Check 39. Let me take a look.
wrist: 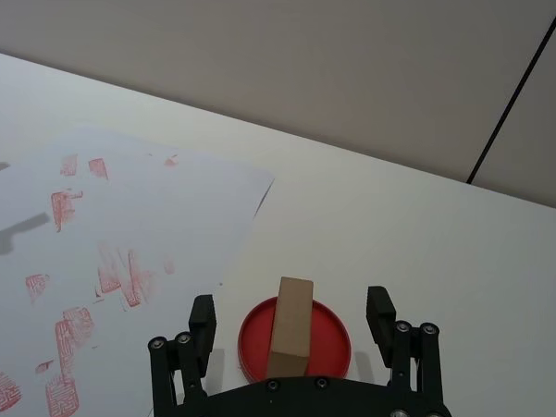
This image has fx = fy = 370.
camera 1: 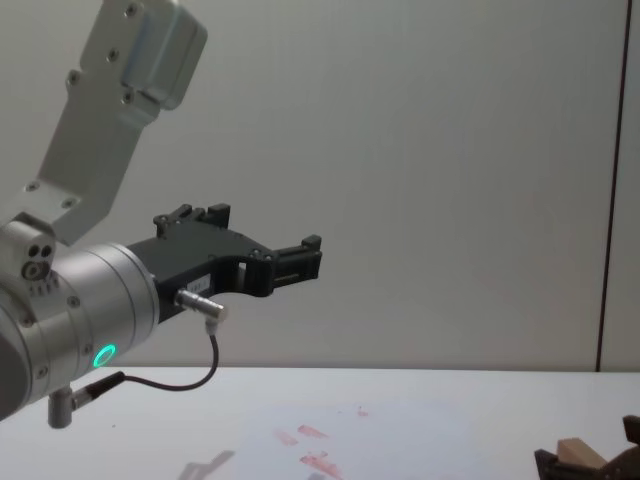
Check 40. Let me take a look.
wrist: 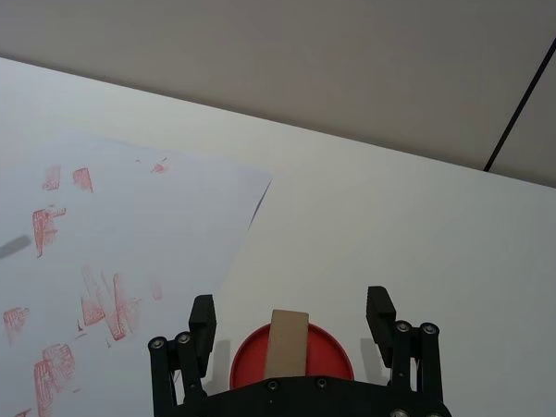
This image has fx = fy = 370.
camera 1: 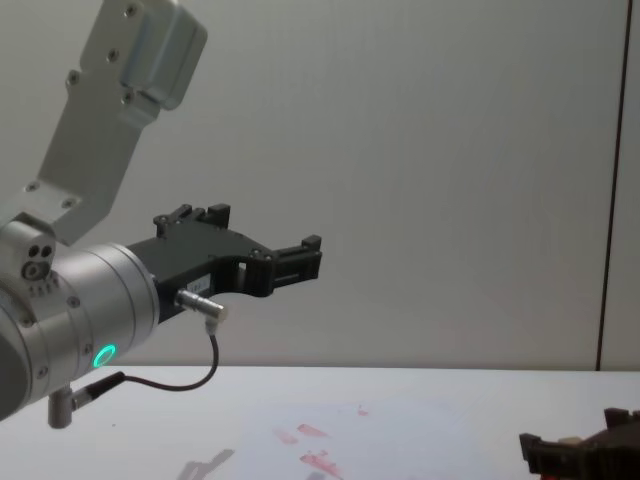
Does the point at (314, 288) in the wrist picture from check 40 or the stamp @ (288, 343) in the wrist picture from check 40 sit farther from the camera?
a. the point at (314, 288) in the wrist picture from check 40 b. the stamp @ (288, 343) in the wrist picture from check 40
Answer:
a
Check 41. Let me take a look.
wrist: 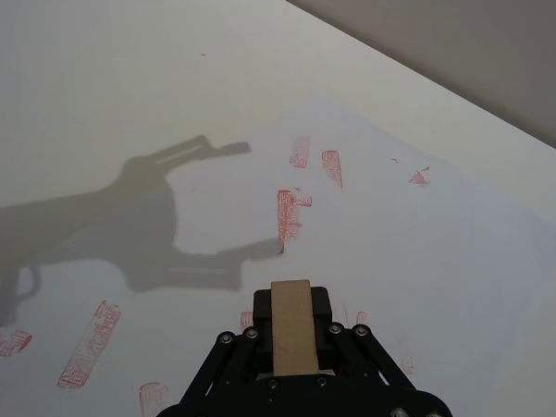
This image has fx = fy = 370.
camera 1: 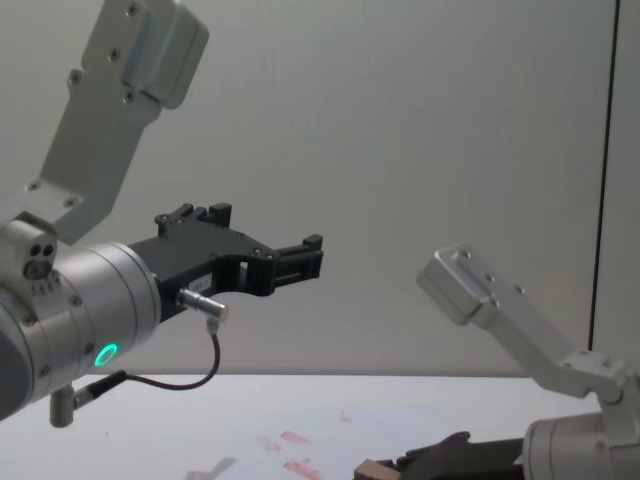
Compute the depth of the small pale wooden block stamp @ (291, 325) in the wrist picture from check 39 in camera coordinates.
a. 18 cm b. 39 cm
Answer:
a
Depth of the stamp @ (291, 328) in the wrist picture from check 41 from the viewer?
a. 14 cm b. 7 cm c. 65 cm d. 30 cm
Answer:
a
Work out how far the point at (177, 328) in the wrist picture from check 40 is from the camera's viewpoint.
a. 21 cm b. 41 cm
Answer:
a
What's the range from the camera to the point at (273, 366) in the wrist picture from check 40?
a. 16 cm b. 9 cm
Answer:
a
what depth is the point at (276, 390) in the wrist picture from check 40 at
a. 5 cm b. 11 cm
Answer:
b
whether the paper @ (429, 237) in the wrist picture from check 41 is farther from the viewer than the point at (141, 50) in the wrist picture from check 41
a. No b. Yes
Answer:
a
